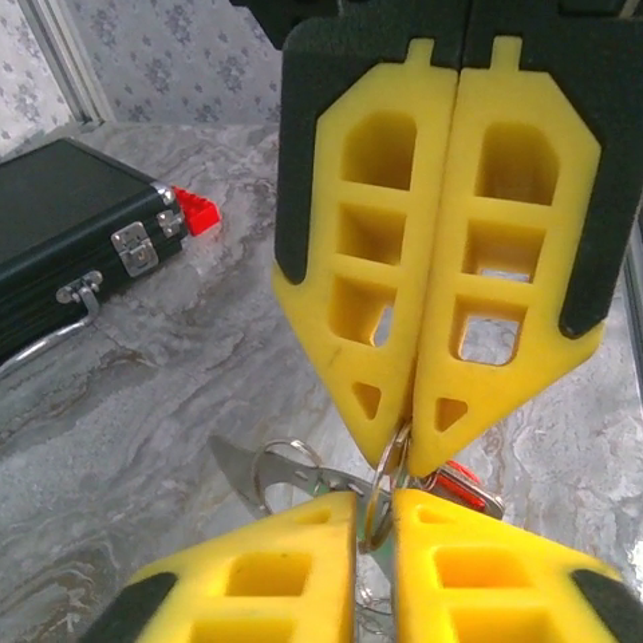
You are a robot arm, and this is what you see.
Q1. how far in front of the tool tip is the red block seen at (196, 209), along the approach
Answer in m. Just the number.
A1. 0.415

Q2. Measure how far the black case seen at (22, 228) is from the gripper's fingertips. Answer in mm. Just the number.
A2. 417

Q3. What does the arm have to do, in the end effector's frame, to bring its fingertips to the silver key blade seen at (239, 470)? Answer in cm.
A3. left by 7.6, down by 14.0 and forward by 17.1

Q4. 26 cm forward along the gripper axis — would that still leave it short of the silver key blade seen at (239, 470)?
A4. no

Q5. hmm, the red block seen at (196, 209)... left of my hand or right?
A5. left

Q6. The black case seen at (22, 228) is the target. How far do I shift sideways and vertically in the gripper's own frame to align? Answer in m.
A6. left by 0.266 and down by 0.035

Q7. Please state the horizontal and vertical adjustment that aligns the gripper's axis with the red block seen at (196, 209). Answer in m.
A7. left by 0.161 and down by 0.044

